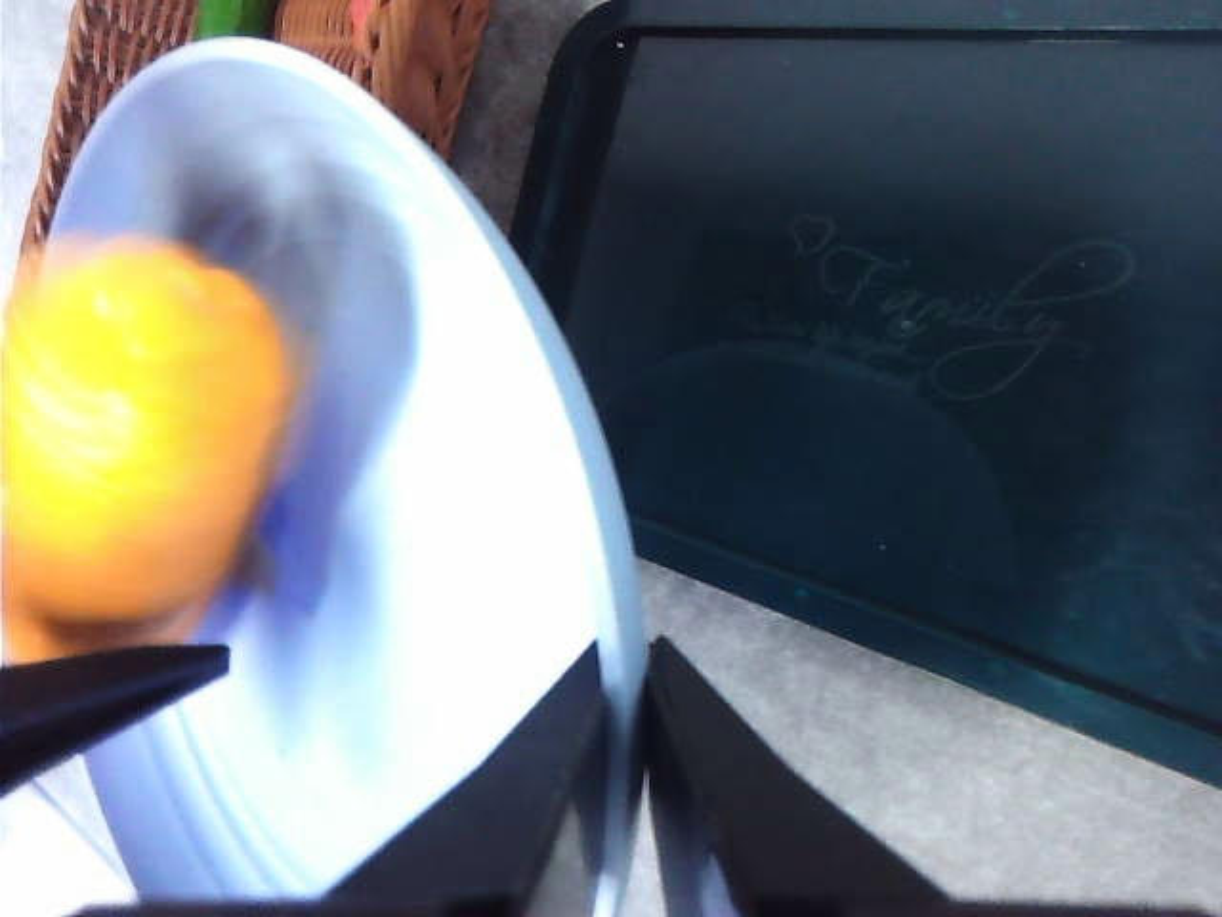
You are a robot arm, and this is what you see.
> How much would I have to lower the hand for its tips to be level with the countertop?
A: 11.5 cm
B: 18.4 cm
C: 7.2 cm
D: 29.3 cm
A
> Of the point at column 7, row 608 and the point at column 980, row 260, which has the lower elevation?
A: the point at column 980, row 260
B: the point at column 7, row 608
A
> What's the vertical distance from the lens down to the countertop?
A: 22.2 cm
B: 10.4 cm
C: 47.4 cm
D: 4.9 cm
A
